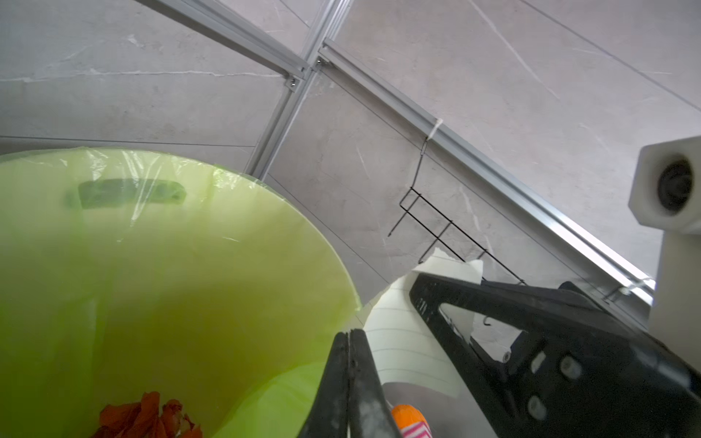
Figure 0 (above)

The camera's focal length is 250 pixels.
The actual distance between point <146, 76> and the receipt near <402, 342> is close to 39.2 cm.
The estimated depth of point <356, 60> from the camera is 46.7 cm.
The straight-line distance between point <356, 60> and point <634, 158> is 46.9 cm.
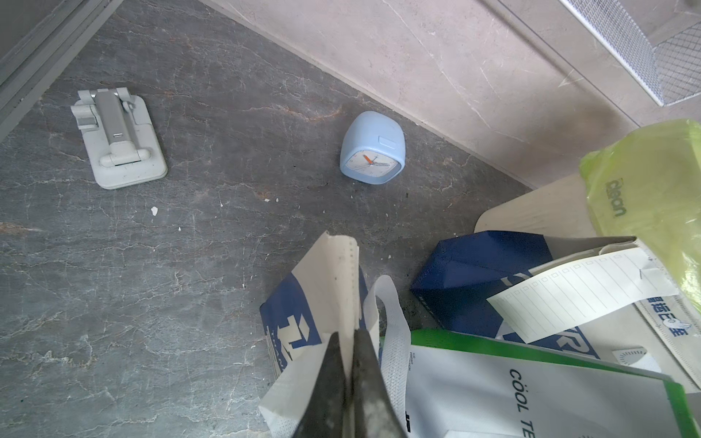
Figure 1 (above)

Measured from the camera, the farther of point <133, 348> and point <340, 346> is point <133, 348>.
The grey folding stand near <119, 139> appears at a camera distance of 28.0 cm.
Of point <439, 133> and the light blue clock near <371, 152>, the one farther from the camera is point <439, 133>.
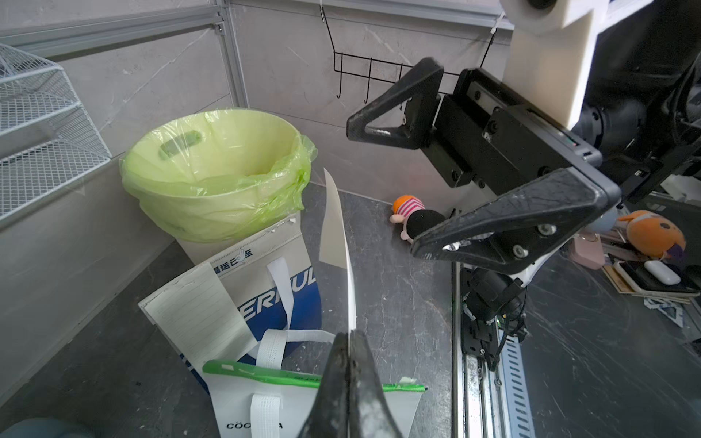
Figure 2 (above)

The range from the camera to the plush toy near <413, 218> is 65.3 cm.
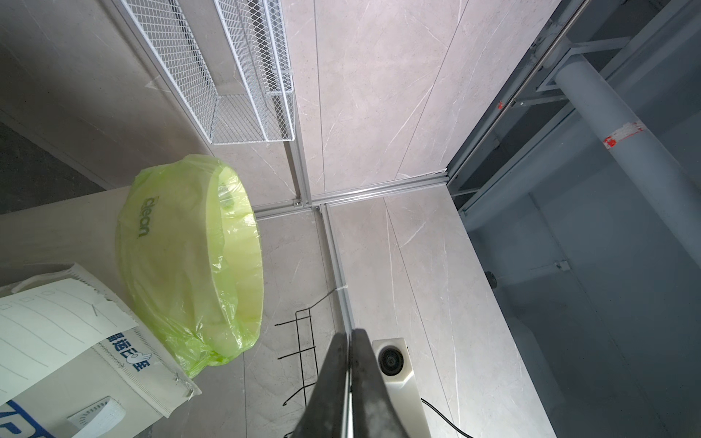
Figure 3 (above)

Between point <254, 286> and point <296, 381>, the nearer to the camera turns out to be point <254, 286>.
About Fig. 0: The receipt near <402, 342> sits 12.4 cm from the camera.
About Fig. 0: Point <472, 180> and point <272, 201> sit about 35.7 cm from each other.
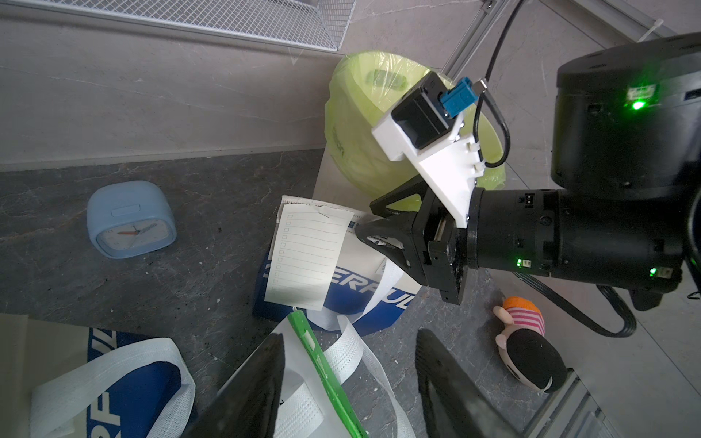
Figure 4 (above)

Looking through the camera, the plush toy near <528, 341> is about 48.8 cm away.
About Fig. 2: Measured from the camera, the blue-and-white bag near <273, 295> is 36.9 cm away.
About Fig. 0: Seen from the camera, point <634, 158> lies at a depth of 36.9 cm.
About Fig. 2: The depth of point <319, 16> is 58.9 cm.
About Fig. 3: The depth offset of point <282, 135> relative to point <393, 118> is -20.9 cm.
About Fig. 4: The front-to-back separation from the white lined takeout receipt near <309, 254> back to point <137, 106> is 16.0 cm.
